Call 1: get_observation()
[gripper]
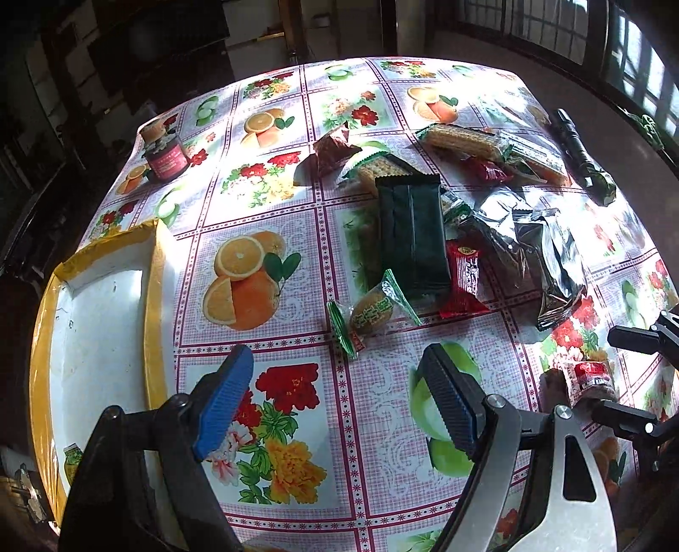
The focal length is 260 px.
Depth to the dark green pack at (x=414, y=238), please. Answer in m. Approx. 0.171 m
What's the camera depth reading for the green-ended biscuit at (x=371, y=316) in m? Approx. 0.147 m
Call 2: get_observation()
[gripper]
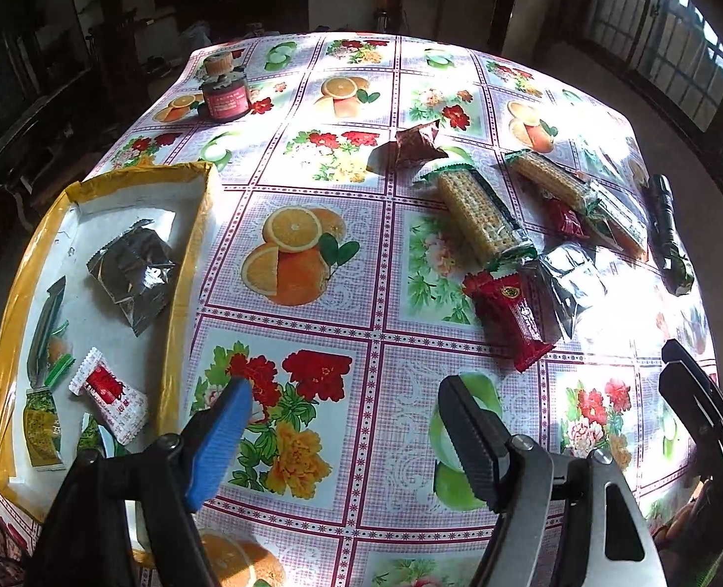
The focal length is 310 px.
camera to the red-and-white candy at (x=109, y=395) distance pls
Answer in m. Approx. 0.134 m
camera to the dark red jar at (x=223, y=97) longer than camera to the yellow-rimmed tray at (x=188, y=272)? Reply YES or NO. YES
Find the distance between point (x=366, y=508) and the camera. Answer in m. Approx. 0.139 m
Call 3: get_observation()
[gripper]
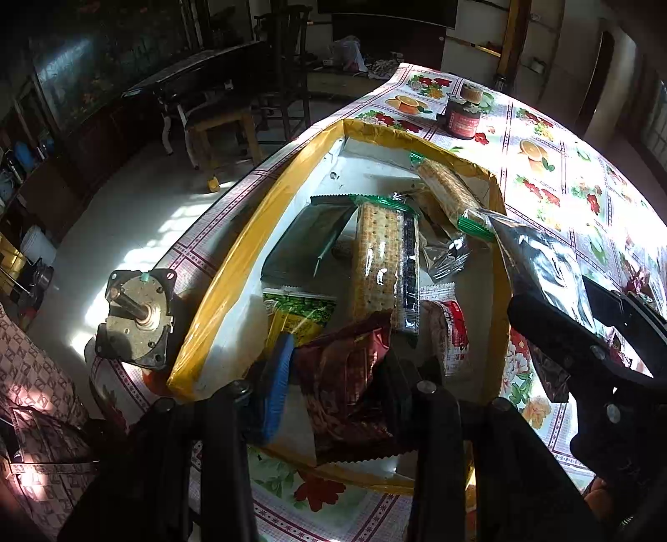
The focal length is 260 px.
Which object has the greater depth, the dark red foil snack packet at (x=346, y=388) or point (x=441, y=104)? Point (x=441, y=104)
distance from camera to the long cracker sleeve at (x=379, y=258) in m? Approx. 0.167 m
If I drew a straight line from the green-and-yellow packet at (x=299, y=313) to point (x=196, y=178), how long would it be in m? Approx. 1.705 m
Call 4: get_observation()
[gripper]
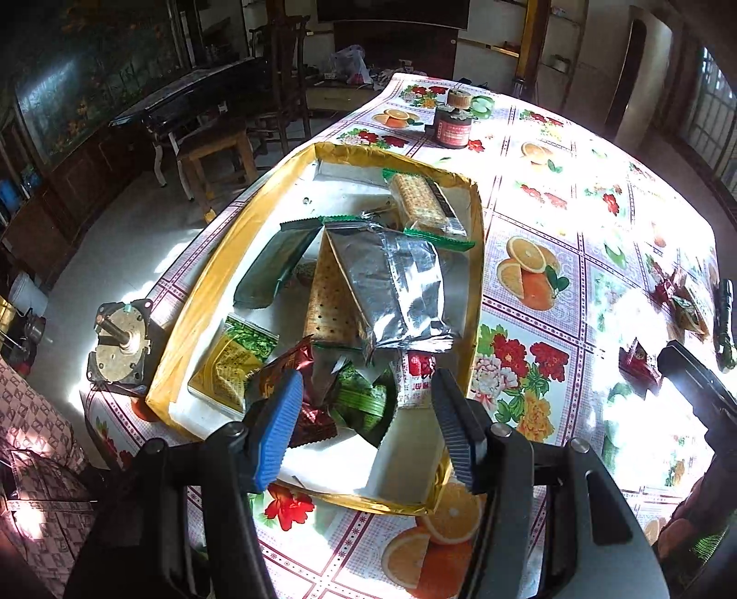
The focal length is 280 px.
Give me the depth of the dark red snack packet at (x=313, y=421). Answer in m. Approx. 0.147 m
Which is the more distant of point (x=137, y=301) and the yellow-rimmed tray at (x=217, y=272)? The yellow-rimmed tray at (x=217, y=272)
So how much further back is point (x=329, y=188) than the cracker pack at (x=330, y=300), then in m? Approx. 0.105 m
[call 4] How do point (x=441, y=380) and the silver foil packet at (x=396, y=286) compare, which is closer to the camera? Point (x=441, y=380)
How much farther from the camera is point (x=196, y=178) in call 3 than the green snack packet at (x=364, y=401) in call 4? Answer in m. 1.305 m
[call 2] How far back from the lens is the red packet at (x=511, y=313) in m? Approx. 0.188 m
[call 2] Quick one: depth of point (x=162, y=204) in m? Approx. 0.233 m
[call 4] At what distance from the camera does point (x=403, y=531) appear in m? Approx. 0.134 m
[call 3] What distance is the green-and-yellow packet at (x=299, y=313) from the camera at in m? Approx. 0.156 m
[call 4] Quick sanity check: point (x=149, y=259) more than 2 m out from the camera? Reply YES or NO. NO
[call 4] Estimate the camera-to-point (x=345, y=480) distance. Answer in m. Approx. 0.152 m
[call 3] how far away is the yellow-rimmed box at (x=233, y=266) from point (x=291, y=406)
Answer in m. Approx. 0.098 m
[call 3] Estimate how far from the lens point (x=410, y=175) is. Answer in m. Approx. 0.262 m
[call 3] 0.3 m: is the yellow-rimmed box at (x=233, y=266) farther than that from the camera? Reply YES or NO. NO
